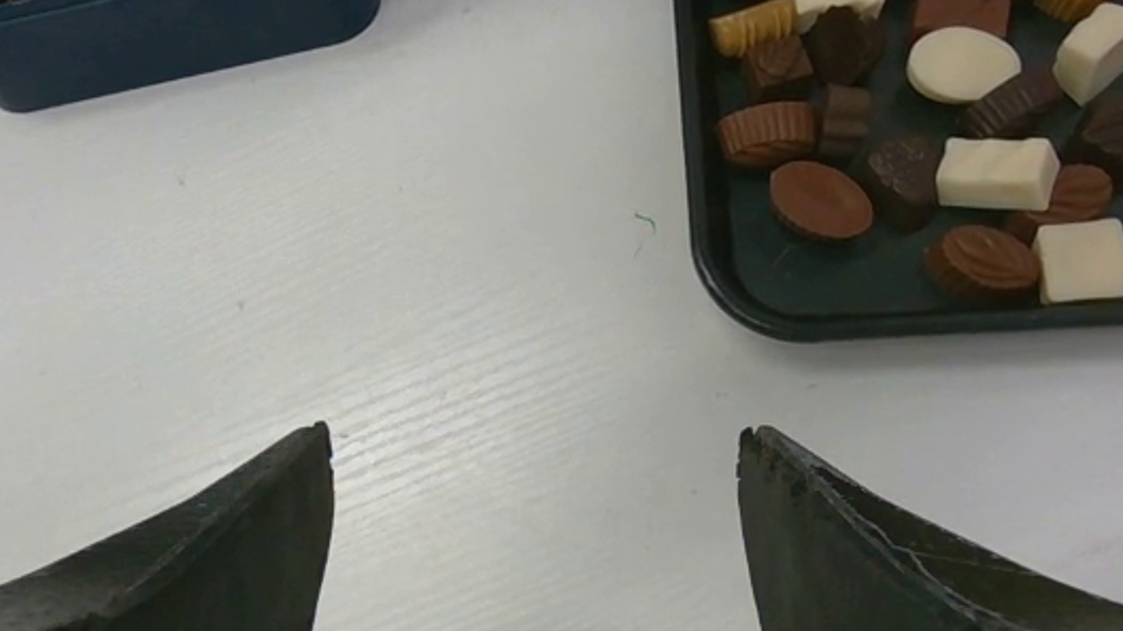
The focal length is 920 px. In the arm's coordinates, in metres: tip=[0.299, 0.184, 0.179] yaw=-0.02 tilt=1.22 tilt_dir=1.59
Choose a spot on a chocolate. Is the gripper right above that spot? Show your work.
Chocolate: pixel (922, 62)
Going straight down, the gripper lands at: (594, 554)
Offset right in the image ≈ 0.124 m
Offset up in the image ≈ 0.170 m
Image right, in the arm's axes = (cos(yaw), sin(yaw)) = (cos(-0.02), sin(-0.02)) = (1.000, -0.020)
Image up, in the arm's axes = (-sin(yaw), cos(yaw)) = (0.020, 1.000)
Move = offset right × image right + offset up × image up = 0.124 × (1.000, -0.020) + 0.170 × (0.020, 1.000) = (0.127, 0.168) m
Goal = tip + move = (0.299, 0.184) + (0.127, 0.168) = (0.426, 0.352) m
Length of the move = √(0.127² + 0.168²) = 0.211 m
Lined up (within 0.02 m)? 0.211 ≥ 0.02, so no
